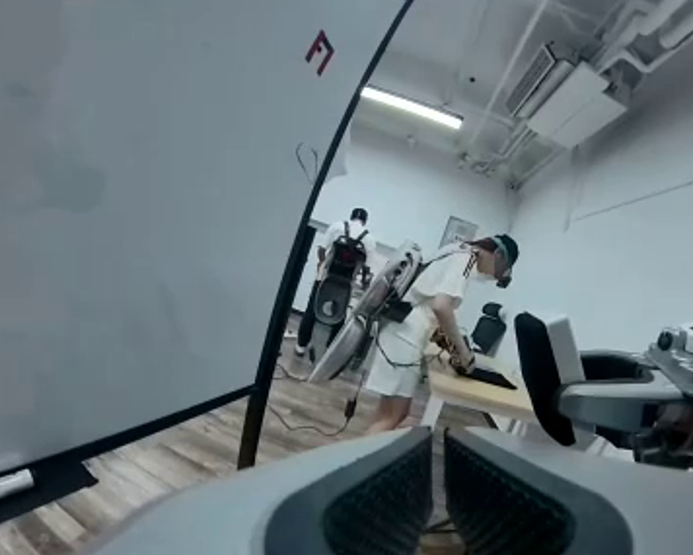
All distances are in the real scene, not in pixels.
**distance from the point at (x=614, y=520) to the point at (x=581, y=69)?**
About 2.49 m apart.

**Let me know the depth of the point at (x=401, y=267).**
1.29 m or so.

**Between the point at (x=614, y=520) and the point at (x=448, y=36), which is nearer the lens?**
The point at (x=614, y=520), I think.

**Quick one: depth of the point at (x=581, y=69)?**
Close to 1.34 m.

